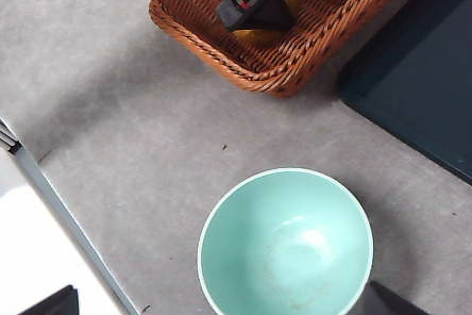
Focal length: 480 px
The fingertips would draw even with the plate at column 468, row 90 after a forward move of 27.1 centimetres.
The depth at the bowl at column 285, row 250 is 37.4 centimetres.
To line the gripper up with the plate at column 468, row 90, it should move 19.2 centimetres to the right and 0.4 centimetres up.
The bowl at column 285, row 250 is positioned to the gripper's right.
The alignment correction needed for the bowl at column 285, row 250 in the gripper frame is 5.0 centimetres to the right and 11.2 centimetres down.
